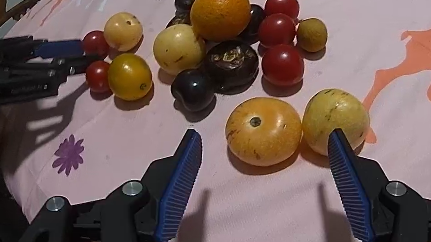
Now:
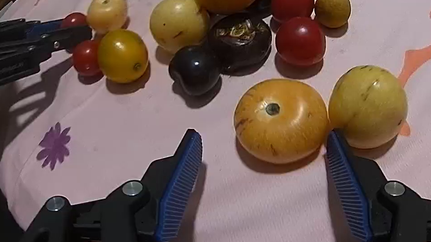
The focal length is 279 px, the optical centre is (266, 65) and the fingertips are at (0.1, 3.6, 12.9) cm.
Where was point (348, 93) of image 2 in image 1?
[315, 115]
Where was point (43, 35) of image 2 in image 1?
[60, 60]
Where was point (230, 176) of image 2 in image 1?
[222, 179]
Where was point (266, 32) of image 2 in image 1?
[254, 57]
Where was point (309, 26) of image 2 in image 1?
[290, 52]
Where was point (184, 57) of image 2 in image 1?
[184, 78]
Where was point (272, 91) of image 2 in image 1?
[255, 107]
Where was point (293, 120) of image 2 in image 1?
[272, 130]
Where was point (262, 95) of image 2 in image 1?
[246, 111]
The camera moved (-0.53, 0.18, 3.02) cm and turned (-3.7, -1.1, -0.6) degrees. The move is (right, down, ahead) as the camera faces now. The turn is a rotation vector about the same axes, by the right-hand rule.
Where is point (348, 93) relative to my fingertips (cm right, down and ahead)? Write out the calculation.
Same point in image 1: (315, 115)
Lens distortion: small
With the camera's turn undone = (315, 115) rotated by (3.7, 1.1, 0.6) degrees = (320, 97)
Disparity in x = 320 − 348 = -28 px
Pixels from centre = 320 − 266 = 54 px
Depth = (focal length × move right − pixels from centre × move ahead) ÷ disparity = (279 × (-0.53) − 54 × 3.02) ÷ (-28) = (-147.87 − 163.08) ÷ (-28) = -310.95 ÷ (-28) = 11.1 cm
Right of the camera ≈ 3.4 cm
Down from the camera ≈ 1.2 cm
Offset = (right, down, depth) − fingertips = (3.4, 1.2, 11.1) − (0.1, 3.6, 12.9) = (3.3, -2.4, -1.8) cm
Between the fingers? no
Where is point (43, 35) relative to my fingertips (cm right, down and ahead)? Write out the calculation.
Same point in image 1: (60, 60)
Lens distortion: too large to triangulate
Estimated depth ≈ 16.6 cm
Right of the camera ≈ -17.5 cm
Down from the camera ≈ -2.3 cm
Offset = (right, down, depth) − fingertips = (-17.5, -2.3, 16.6) − (0.1, 3.6, 12.9) = (-17.6, -5.9, 3.7) cm
Between the fingers? no
